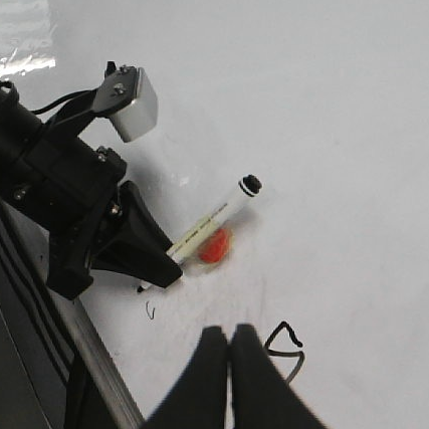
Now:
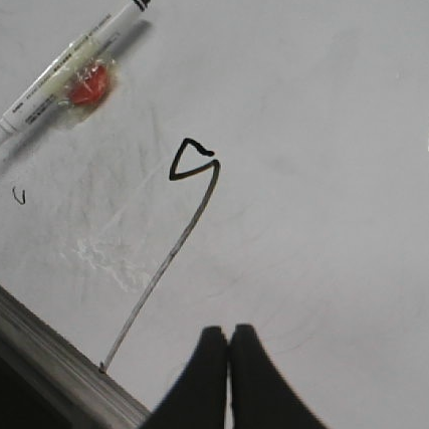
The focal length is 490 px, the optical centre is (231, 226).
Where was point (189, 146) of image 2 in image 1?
[284, 329]
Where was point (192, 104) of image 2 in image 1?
[296, 293]
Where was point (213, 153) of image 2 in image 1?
[301, 345]
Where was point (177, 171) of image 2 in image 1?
[270, 347]
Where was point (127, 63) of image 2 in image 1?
[254, 231]
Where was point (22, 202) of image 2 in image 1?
[151, 317]
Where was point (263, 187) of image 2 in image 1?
[332, 394]
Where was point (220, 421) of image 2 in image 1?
on the gripper
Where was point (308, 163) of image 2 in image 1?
[373, 391]
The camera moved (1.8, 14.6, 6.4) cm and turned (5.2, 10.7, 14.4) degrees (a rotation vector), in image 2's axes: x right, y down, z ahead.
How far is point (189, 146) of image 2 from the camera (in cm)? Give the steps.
Match in image 1: (284, 329)
Lens distortion: small
Without the rotation = (284, 329) rotated by (-5.2, -10.7, -14.4) degrees = (223, 370)
Shift in y = 370 − 146 = 224 px
Pixels from centre = 370 − 226 = 144 px
Depth = (focal length × move down − pixels from centre × move ahead) / shift = (490 × 14.6 − 144 × 6.4) / 224 = (7154 − 921.6) / 224 = 6232.4 / 224 = 27.8 cm
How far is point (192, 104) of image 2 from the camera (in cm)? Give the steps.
Match in image 1: (296, 293)
Lens distortion: small
Without the rotation = (296, 293) rotated by (-5.2, -10.7, -14.4) degrees = (226, 331)
Shift in y = 331 − 104 = 227 px
Pixels from centre = 331 − 226 = 105 px
Depth = (focal length × move down − pixels from centre × move ahead) / shift = (490 × 14.6 − 105 × 6.4) / 227 = (7154 − 672) / 227 = 6482 / 227 = 28.6 cm
